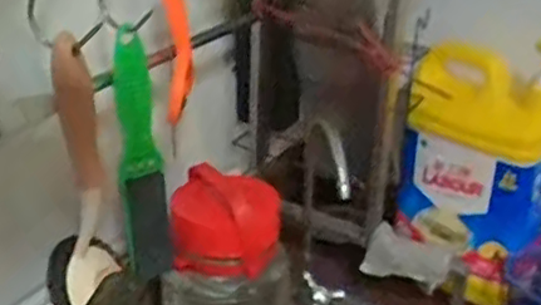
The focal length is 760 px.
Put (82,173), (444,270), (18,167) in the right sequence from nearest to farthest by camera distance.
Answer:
(82,173) → (18,167) → (444,270)

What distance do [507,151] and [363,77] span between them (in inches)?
6.30

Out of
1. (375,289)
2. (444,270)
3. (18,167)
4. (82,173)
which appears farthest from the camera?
(375,289)

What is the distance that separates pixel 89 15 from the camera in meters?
0.58

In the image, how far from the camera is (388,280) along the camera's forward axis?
813mm

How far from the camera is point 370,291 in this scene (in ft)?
2.67

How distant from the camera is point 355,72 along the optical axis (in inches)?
29.15

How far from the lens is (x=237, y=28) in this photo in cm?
79.4

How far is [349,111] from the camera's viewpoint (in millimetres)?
786

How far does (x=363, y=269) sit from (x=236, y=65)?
25.6 cm

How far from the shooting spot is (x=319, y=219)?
2.666ft

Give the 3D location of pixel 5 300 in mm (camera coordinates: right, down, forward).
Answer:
(-231, 129, 664)

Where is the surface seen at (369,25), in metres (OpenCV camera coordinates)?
(0.093, -0.119, 0.712)

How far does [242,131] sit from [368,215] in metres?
0.17

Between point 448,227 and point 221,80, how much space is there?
288mm

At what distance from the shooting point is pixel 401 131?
778 millimetres

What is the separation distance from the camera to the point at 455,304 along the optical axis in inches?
32.01

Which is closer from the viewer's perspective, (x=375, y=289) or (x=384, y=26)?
(x=384, y=26)

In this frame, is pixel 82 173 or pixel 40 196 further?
pixel 40 196

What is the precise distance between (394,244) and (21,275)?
1.162 ft

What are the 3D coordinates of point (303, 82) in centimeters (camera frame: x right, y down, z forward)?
(3.6, -7.8, 84.4)

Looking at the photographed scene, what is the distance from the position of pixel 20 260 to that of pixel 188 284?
147 mm

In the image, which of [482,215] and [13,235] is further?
[482,215]
